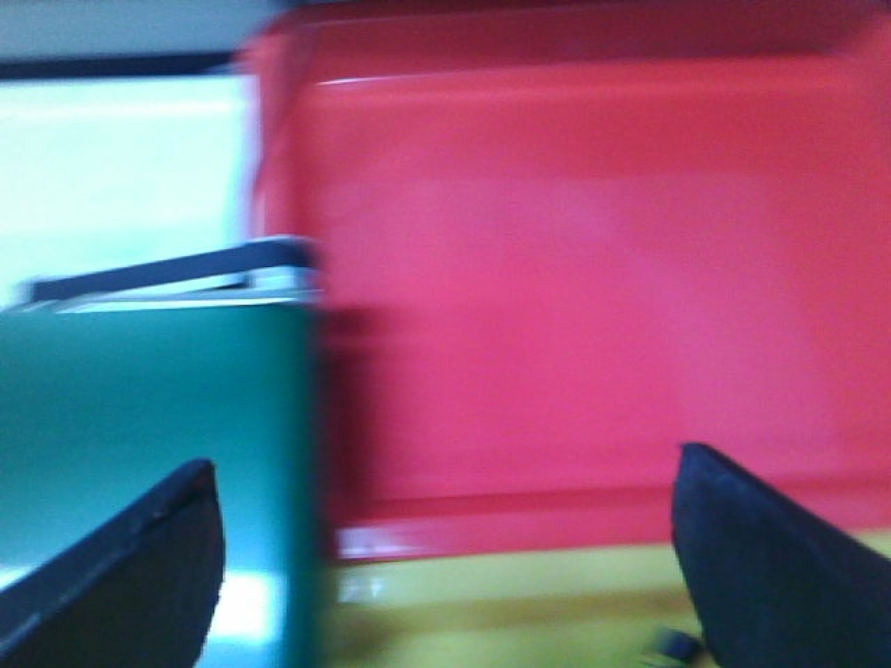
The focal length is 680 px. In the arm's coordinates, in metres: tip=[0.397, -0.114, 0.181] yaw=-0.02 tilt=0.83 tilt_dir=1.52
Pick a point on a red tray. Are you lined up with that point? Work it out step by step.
Red tray: at (602, 219)
Going straight down, the gripper lands at: (447, 589)
Offset right in the image ≈ 0.079 m
Offset up in the image ≈ 0.167 m
Image right, in the arm's axes = (cos(yaw), sin(yaw)) = (cos(-0.02), sin(-0.02)) = (1.000, -0.020)
Image up, in the arm's axes = (-sin(yaw), cos(yaw)) = (0.020, 1.000)
Move = offset right × image right + offset up × image up = 0.079 × (1.000, -0.020) + 0.167 × (0.020, 1.000) = (0.082, 0.165) m
Goal = tip + move = (0.397, -0.114) + (0.082, 0.165) = (0.479, 0.051) m
Length of the move = √(0.082² + 0.165²) = 0.184 m
Lined up (within 0.02 m)? 0.184 ≥ 0.02, so no
